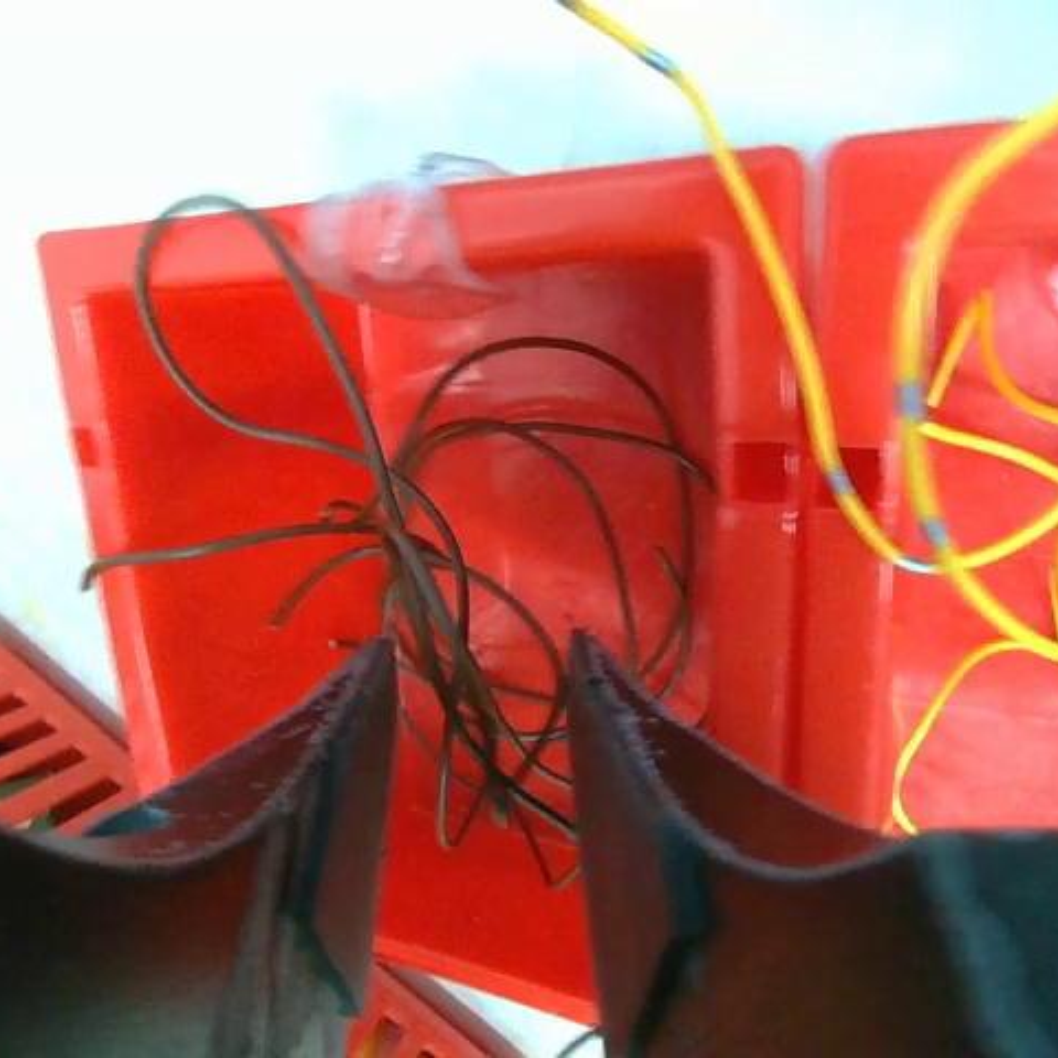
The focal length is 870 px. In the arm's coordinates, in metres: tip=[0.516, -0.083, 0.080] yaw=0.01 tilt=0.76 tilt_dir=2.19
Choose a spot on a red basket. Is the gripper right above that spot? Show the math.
Red basket: at (624, 258)
Spot straight below the gripper: (598, 570)
Gap right in the picture ≈ 0.031 m
Gap up in the picture ≈ 0.064 m
Picture right, in the arm's axes = (cos(yaw), sin(yaw)) = (cos(0.01), sin(0.01)) = (1.000, 0.010)
Picture up, in the arm's axes = (-sin(yaw), cos(yaw)) = (-0.010, 1.000)
Move = gap right · picture right + gap up · picture up = 0.031 · (1.000, 0.010) + 0.064 · (-0.010, 1.000) = (0.030, 0.064) m
New position = tip + move = (0.516, -0.083) + (0.030, 0.064) = (0.546, -0.019) m
Length of the move = √(0.030² + 0.064²) = 0.071 m
Lined up (within 0.02 m)? 0.071 ≥ 0.02, so no
